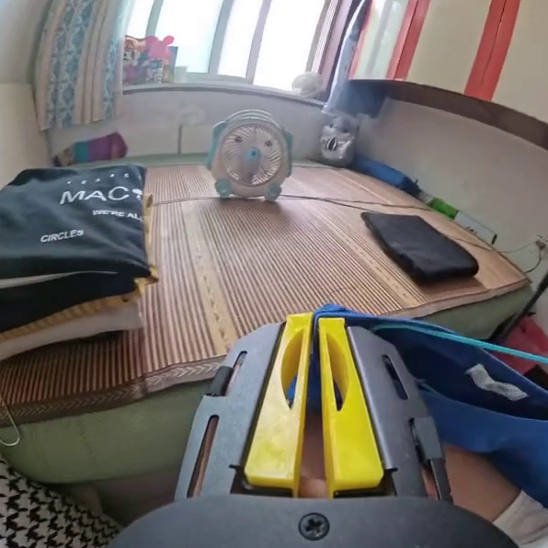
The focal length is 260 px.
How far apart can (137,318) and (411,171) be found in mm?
2446

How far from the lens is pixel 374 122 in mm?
2375

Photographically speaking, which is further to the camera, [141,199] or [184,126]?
[184,126]

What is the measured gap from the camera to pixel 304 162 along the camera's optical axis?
229.5 centimetres

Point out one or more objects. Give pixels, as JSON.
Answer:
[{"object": "blue shirt", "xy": [481, 416]}]

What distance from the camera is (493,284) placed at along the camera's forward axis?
89.6 centimetres

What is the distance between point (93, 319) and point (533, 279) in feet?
7.13

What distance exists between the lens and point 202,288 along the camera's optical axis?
2.081ft

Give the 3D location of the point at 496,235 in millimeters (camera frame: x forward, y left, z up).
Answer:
(1470, -1595, 374)

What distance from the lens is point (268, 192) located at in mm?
1189

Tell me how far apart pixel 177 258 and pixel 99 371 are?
1.218 ft

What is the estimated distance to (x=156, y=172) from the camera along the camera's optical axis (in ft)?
5.13

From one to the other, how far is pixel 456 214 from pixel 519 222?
0.53 m

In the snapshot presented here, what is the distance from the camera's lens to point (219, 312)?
0.58 metres

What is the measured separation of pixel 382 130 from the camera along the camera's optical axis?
91.02 inches

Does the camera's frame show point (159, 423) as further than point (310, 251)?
No

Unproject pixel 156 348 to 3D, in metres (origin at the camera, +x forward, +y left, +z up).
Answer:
(0.473, 0.234, -0.133)

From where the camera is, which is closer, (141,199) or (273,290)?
(141,199)
